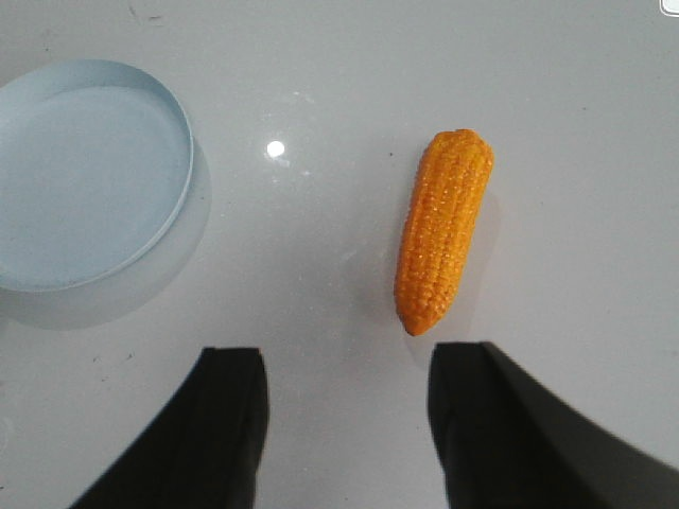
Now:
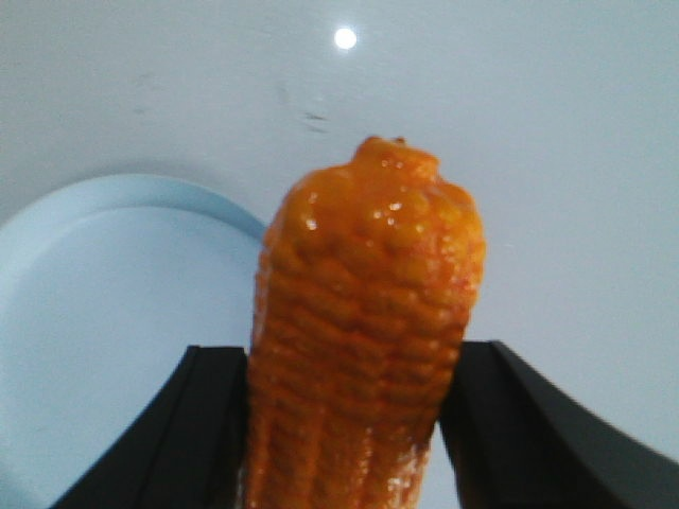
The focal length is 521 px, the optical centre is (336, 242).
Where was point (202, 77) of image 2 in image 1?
[85, 23]
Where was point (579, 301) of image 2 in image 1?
[342, 57]
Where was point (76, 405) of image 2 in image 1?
[48, 211]
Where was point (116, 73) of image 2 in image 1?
[34, 37]
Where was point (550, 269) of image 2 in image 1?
[320, 47]
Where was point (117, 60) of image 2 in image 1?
[33, 31]
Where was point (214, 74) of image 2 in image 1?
[92, 19]
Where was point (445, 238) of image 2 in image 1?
moved
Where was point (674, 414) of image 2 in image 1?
[419, 93]
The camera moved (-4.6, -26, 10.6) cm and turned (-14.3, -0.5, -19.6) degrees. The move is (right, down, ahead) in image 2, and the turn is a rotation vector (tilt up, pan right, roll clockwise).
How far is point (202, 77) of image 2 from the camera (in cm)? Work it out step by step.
Match in image 1: (85, 23)
Lens distortion: small
Without the rotation = (85, 23) rotated by (14.3, 0.5, 19.6) degrees = (174, -238)
Shift in y = -238 - 77 = -315 px
Pixels from centre = -238 - 242 = -480 px
Depth = (focal length × move down - pixels from centre × move ahead) / shift = (521 × (-26) - (-480) × 10.6) / (-315) = (-13546 - (-5088)) / (-315) = -8458 / (-315) = 26.9 cm
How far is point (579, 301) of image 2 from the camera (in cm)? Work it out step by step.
Match in image 1: (342, 57)
Lens distortion: small
Without the rotation = (342, 57) rotated by (14.3, 0.5, 19.6) degrees = (442, -89)
Shift in y = -89 - 301 = -390 px
Pixels from centre = -89 - 242 = -331 px
Depth = (focal length × move down - pixels from centre × move ahead) / shift = (521 × (-26) - (-331) × 10.6) / (-390) = (-13546 - (-3508.6)) / (-390) = -10037.4 / (-390) = 25.7 cm
